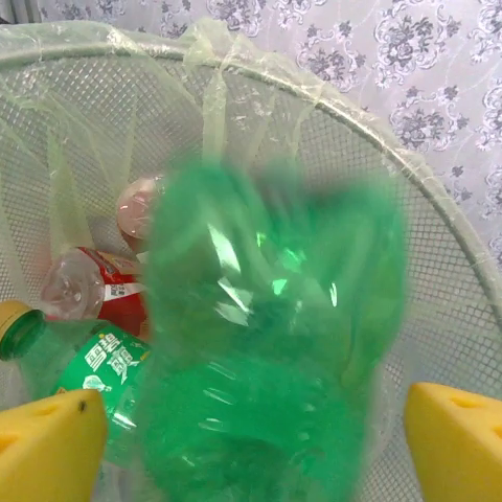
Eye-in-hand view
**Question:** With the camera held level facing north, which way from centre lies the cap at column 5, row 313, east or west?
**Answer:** west

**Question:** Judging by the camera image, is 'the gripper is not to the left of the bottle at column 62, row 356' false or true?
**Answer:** true

